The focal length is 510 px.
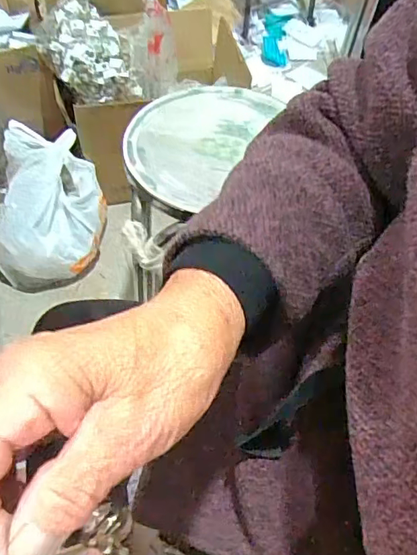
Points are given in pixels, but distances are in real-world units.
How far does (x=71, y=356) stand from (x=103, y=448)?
1.32 inches

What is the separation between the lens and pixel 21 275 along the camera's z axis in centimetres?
111.4

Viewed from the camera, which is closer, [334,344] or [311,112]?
[311,112]

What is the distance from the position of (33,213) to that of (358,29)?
1.03 meters

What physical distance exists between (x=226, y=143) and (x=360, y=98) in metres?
0.52

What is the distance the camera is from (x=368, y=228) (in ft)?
0.98

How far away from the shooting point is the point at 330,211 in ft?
0.92

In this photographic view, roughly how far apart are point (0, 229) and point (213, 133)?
0.52 m

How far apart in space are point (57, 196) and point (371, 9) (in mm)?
1055

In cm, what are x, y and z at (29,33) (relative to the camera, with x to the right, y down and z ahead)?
(-46.2, -62.8, 134.4)

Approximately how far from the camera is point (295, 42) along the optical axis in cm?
187.2

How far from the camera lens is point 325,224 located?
0.28 metres

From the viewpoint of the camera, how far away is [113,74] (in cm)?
107.8

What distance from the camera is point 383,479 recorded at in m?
0.17

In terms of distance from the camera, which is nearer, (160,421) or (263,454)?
(160,421)

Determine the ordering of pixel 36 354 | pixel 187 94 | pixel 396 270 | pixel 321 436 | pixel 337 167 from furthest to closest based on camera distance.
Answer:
pixel 187 94 → pixel 321 436 → pixel 337 167 → pixel 396 270 → pixel 36 354

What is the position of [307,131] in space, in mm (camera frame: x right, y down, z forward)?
(59, -88, 310)

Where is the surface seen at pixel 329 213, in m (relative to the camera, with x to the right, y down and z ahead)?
(0.067, -0.035, 0.280)

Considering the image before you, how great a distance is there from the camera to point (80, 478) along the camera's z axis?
170 millimetres

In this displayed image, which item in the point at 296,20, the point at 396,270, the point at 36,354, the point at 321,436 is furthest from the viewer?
the point at 296,20

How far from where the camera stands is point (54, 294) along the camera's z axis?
1.16m

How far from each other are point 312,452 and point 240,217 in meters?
0.17

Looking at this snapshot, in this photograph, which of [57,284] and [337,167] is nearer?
[337,167]
